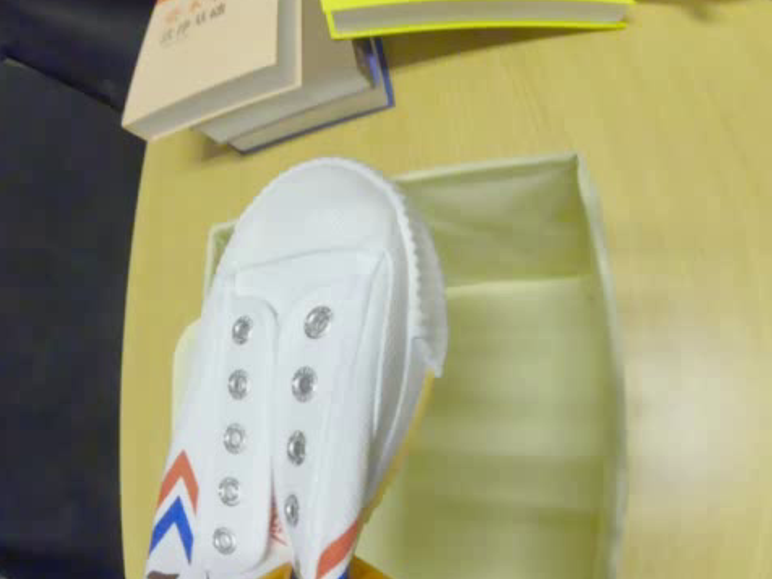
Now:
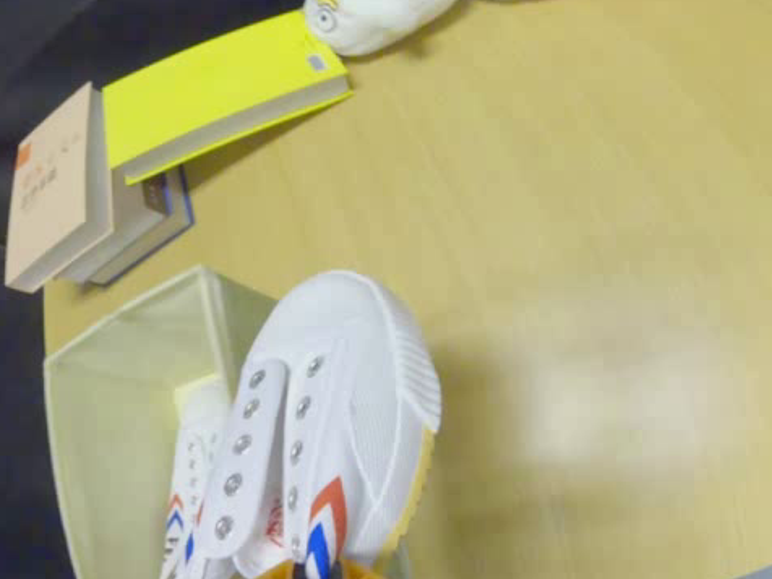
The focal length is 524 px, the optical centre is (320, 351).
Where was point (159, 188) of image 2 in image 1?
[366, 54]
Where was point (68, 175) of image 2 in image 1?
[248, 13]
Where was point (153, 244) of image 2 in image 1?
[329, 117]
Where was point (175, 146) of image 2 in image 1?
[407, 11]
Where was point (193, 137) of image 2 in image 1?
[431, 7]
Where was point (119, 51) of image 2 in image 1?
out of view
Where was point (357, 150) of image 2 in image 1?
[622, 84]
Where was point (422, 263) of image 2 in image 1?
[693, 235]
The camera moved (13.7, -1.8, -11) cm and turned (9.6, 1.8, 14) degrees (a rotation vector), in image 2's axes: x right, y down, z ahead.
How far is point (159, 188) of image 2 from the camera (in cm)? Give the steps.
Match in image 1: (366, 54)
Lens distortion: too large to triangulate
Depth by eye ≈ 52.9 cm
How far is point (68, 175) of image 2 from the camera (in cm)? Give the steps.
Match in image 1: (248, 13)
Lens distortion: too large to triangulate
Depth by eye ≈ 49.6 cm
